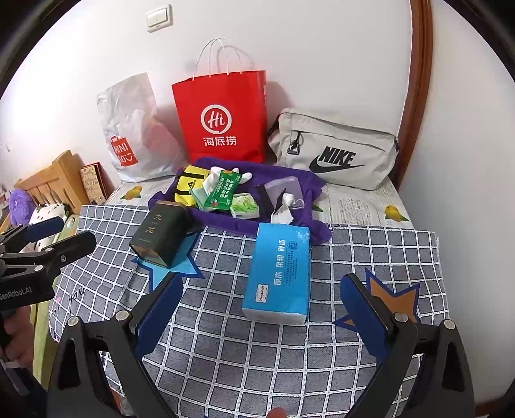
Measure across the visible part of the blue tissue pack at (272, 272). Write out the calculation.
Actual size ≈ 8.8 cm
Edges: (249, 269), (310, 278)
Size in pixels = √((310 − 249)² + (278 − 269)²) = 62 px
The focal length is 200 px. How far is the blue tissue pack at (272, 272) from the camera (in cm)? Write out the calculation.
Distance = focal length × actual size ÷ size in pixels = 200 × 8.8 ÷ 62 = 28.4 cm
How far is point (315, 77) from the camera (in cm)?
46.0
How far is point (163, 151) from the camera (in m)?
0.50
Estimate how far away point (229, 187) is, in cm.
44.0
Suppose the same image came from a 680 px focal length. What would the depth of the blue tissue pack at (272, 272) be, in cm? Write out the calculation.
Distance = focal length × actual size ÷ size in pixels = 680 × 8.8 ÷ 62 = 96.5 cm
